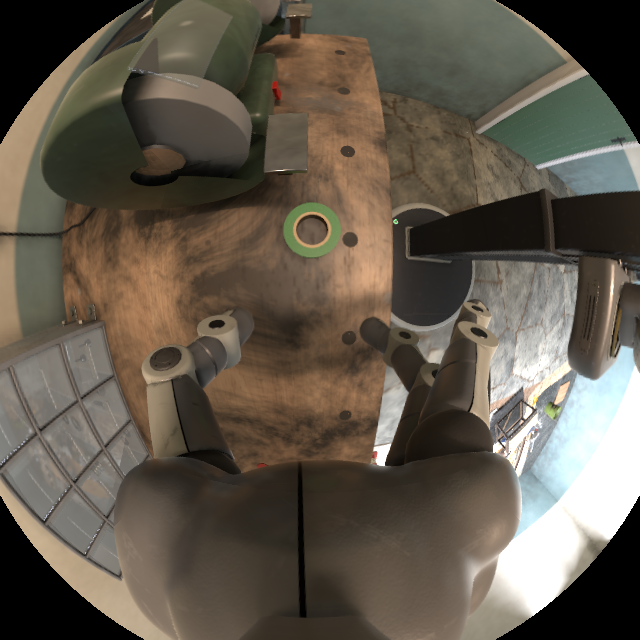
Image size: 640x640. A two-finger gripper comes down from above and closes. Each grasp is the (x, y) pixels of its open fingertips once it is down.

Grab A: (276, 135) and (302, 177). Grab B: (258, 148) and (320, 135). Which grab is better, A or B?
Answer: B

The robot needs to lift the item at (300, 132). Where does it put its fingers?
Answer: [[258, 159], [319, 156]]

